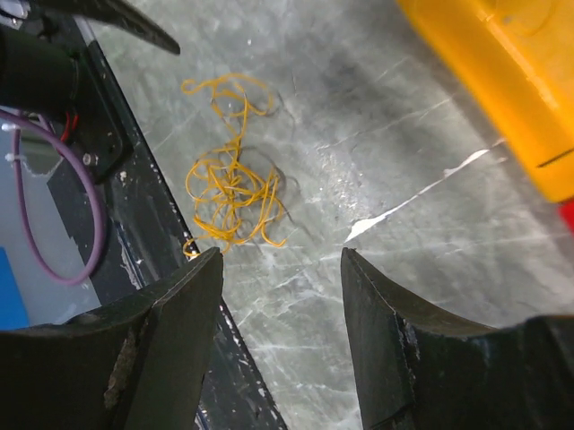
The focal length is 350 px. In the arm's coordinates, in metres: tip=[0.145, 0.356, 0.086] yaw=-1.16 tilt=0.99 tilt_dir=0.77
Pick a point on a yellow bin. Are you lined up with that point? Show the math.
Yellow bin: at (508, 48)
Where the gripper would land, going straight down: (343, 246)
Offset right in the picture ≈ 0.085 m
Offset up in the picture ≈ 0.082 m
Picture right, in the arm's axes = (cos(yaw), sin(yaw)) = (cos(-1.16), sin(-1.16)) = (0.399, -0.917)
Picture up, in the arm's axes = (-sin(yaw), cos(yaw)) = (0.917, 0.399)
Move = offset right × picture right + offset up × picture up = 0.085 × (0.399, -0.917) + 0.082 × (0.917, 0.399) = (0.109, -0.045) m
Target = tip + move = (0.145, 0.356) + (0.109, -0.045) = (0.254, 0.311) m
Distance to move = √(0.109² + (-0.045)²) = 0.118 m
Lined up (within 0.02 m)? 0.118 ≥ 0.02, so no
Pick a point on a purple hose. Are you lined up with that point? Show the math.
Purple hose: at (22, 123)
Where the gripper would land, going straight down: (343, 246)
Offset right in the picture ≈ -0.255 m
Offset up in the picture ≈ 0.095 m
Picture right, in the arm's axes = (cos(yaw), sin(yaw)) = (cos(-1.16), sin(-1.16)) = (0.399, -0.917)
Picture up, in the arm's axes = (-sin(yaw), cos(yaw)) = (0.917, 0.399)
Move = offset right × picture right + offset up × picture up = -0.255 × (0.399, -0.917) + 0.095 × (0.917, 0.399) = (-0.015, 0.272) m
Target = tip + move = (0.145, 0.356) + (-0.015, 0.272) = (0.130, 0.628) m
Distance to move = √((-0.015)² + 0.272²) = 0.272 m
Lined up (within 0.02 m)? 0.272 ≥ 0.02, so no
